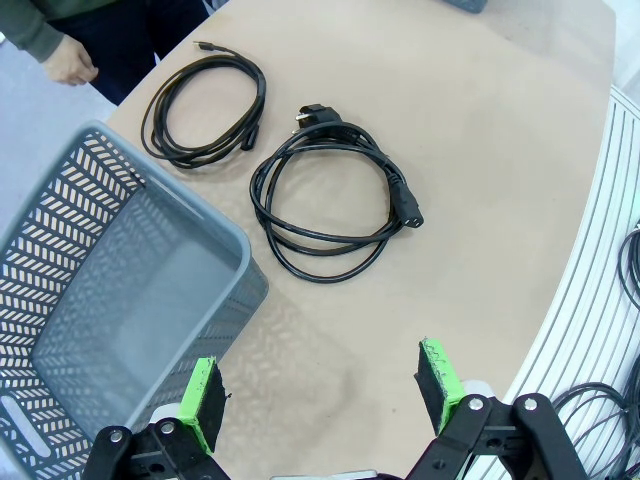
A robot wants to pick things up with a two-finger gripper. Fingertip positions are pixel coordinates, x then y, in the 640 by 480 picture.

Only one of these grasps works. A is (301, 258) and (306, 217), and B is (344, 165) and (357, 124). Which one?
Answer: B

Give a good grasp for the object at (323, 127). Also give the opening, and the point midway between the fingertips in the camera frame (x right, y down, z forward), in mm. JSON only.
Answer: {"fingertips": [[350, 172], [393, 150]], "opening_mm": 56, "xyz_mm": [49, -104, 373]}

